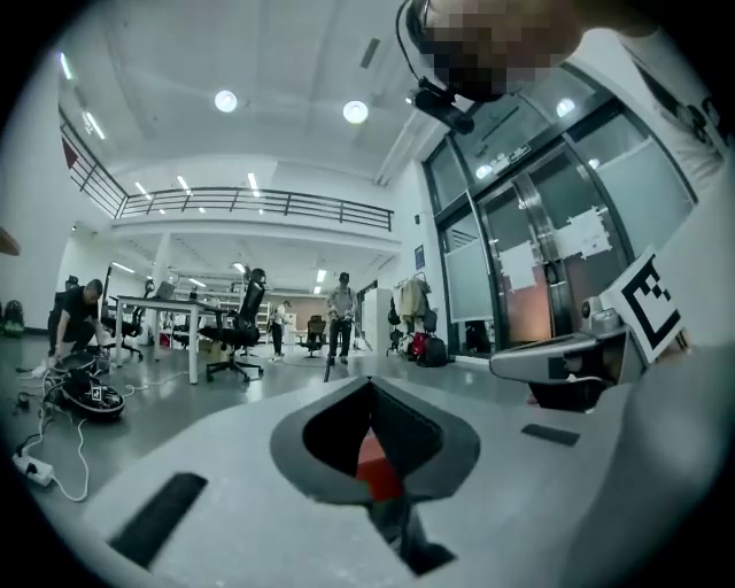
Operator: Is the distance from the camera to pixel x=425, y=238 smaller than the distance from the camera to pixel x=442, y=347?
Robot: No.
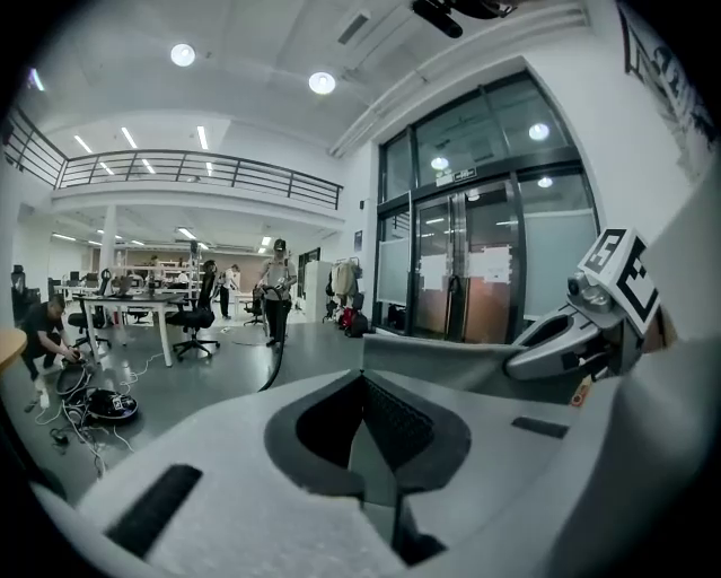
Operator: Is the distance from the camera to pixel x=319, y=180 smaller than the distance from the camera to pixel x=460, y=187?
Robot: No.
